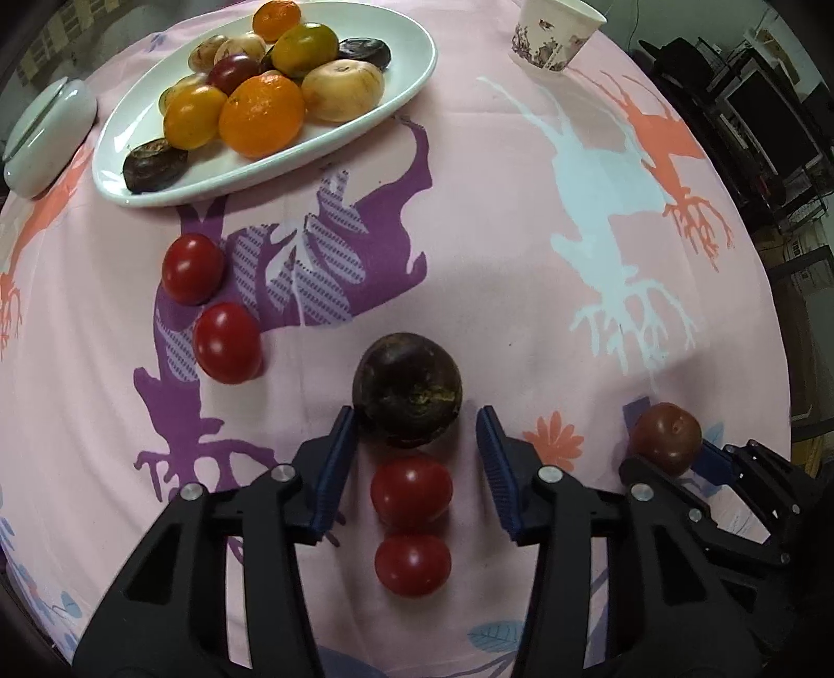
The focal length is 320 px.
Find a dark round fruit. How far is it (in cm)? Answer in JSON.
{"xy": [407, 389], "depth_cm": 11.1}
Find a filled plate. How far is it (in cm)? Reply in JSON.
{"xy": [417, 78], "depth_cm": 14.1}
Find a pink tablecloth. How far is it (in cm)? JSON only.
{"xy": [469, 250], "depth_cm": 14.9}
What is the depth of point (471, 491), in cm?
12.5
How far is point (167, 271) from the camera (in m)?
0.107
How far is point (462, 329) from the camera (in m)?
0.140
